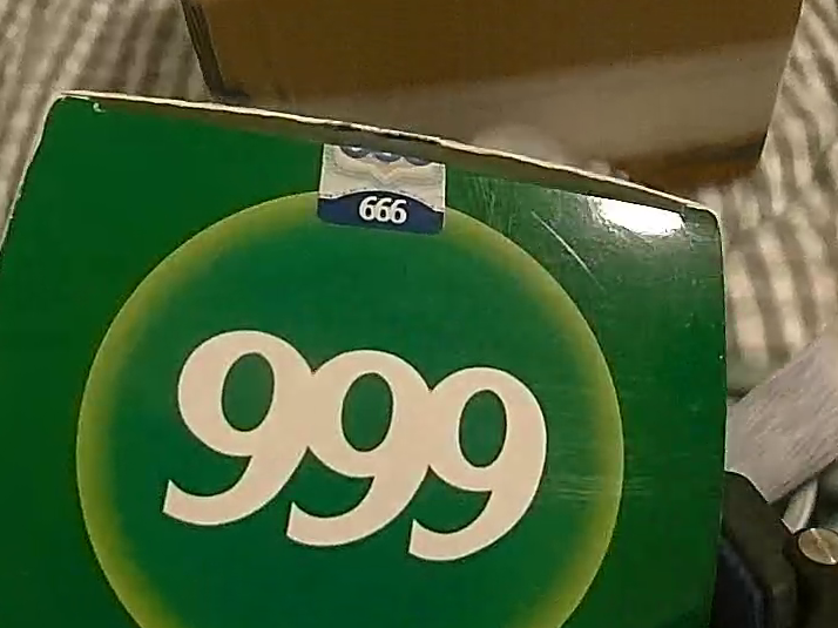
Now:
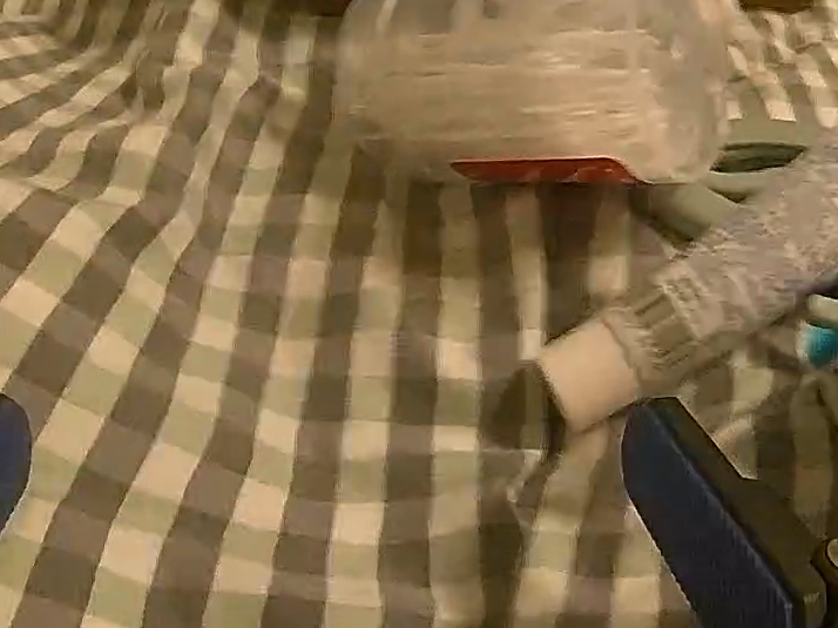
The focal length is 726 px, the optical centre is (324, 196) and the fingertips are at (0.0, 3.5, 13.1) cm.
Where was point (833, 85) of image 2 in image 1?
[760, 289]
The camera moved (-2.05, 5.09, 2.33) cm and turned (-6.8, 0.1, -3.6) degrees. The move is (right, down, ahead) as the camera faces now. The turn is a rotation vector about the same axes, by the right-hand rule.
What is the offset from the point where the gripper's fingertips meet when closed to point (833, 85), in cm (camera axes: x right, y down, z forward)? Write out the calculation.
Same point in image 1: (760, 289)
Lens distortion: too large to triangulate
Depth by eye ≈ 19.4 cm
Right of the camera ≈ 16.8 cm
Down from the camera ≈ -3.7 cm
From the fingertips = (right, down, depth) − fingertips = (16.8, -3.7, 19.4) − (0.0, 3.5, 13.1) = (16.8, -7.2, 6.3) cm
Would the fingertips close on that exact spot? no
